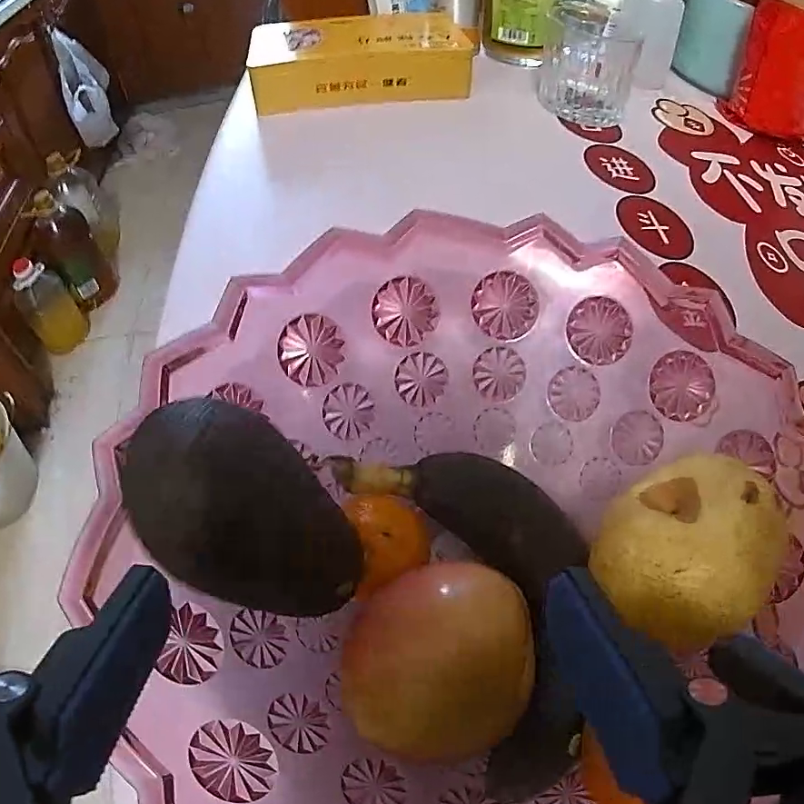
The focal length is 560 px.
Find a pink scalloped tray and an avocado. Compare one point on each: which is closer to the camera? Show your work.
Pink scalloped tray: pixel (539, 350), depth ≈ 22.7 cm
Avocado: pixel (226, 506), depth ≈ 13.7 cm
Depths: 13.7 < 22.7
Closer: avocado
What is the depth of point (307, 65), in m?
0.37
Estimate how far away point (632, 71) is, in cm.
33.8
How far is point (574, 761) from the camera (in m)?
0.15
